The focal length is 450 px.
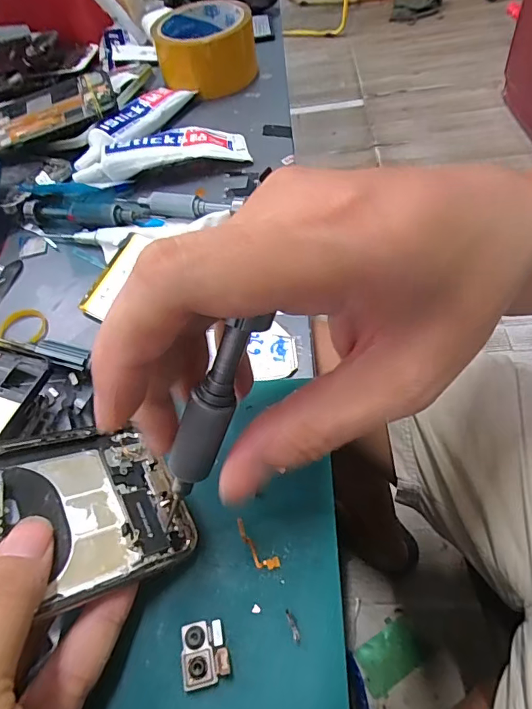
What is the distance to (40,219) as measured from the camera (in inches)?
13.46

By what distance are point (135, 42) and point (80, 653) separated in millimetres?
571

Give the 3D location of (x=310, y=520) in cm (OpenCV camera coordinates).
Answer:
(1.8, 6.8, 18.4)

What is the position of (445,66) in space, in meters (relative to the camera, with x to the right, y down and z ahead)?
(0.762, -1.223, 1.913)

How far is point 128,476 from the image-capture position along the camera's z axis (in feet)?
0.63

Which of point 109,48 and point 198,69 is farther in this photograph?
point 109,48

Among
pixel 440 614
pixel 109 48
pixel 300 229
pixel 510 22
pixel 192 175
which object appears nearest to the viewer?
pixel 300 229

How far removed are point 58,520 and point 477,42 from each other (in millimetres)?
2509

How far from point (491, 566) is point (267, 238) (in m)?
0.44

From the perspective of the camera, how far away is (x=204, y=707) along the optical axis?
152mm

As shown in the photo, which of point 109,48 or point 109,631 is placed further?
point 109,48

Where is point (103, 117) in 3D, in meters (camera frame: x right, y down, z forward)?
(-0.136, -0.199, 0.377)

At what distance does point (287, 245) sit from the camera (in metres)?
0.11

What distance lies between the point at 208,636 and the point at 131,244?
0.23 metres

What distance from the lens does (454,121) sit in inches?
64.36

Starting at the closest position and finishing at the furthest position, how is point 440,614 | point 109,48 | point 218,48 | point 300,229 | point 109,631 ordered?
point 300,229 → point 109,631 → point 218,48 → point 109,48 → point 440,614

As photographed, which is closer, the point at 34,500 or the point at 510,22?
the point at 34,500

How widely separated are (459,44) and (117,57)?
210.0cm

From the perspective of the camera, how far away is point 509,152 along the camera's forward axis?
4.862 feet

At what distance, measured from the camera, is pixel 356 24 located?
2.35m

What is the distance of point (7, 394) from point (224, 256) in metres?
0.20

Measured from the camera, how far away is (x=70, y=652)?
0.15 meters

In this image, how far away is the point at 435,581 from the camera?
82.4cm
